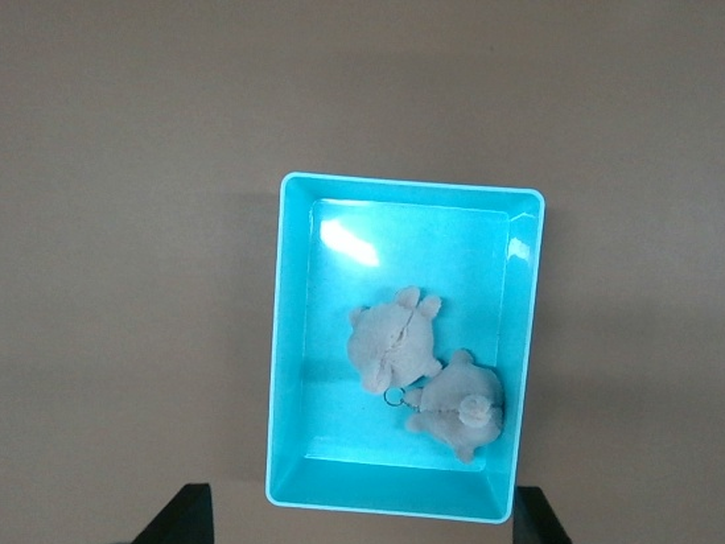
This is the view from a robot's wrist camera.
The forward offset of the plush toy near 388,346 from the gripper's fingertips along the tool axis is thirty-six centimetres.
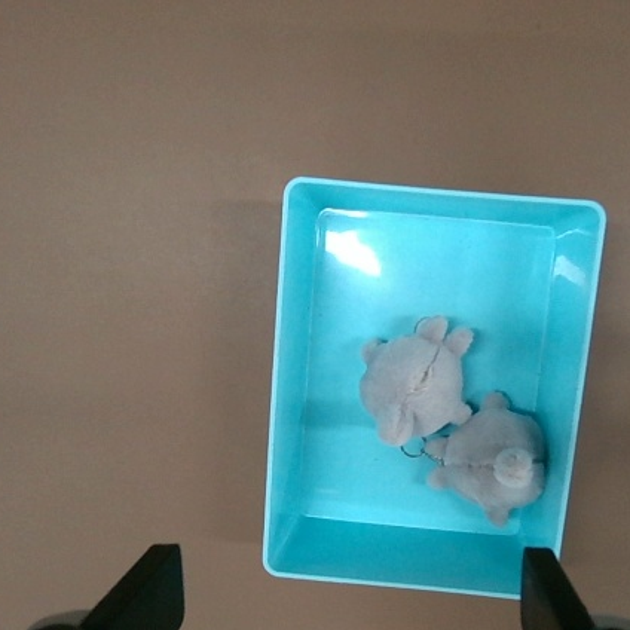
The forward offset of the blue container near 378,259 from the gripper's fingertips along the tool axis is thirty-eight centimetres.
